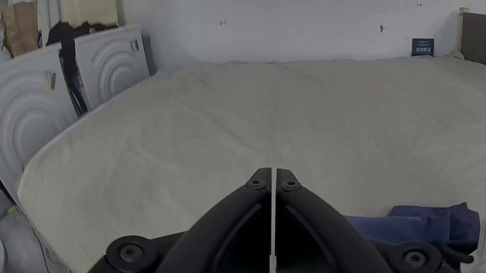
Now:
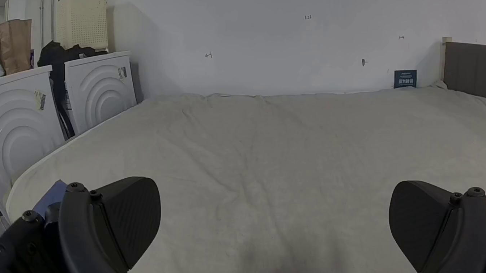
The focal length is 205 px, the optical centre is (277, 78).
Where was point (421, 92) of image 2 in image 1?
[440, 61]
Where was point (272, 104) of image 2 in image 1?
[291, 69]
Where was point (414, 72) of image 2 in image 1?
[431, 41]
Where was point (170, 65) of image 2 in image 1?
[183, 36]
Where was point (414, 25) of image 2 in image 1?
out of view
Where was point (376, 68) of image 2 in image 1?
[393, 35]
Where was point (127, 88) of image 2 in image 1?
[139, 60]
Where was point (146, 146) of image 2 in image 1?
[165, 114]
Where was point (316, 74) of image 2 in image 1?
[333, 40]
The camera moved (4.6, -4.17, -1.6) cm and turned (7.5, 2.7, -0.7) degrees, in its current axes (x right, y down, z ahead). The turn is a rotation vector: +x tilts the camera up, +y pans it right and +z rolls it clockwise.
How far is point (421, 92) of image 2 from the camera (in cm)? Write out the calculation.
In image 1: (440, 61)
Lens distortion: too large to triangulate
Estimated depth: about 100.7 cm
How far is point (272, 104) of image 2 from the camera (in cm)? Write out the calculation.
In image 1: (291, 69)
Lens distortion: small
With the camera's turn undone = (291, 69) rotated by (-7.5, -2.7, 0.7) degrees = (281, 96)
Parallax in x = 281 - 272 = 9 px, too small to triangulate
Estimated depth: about 103.5 cm
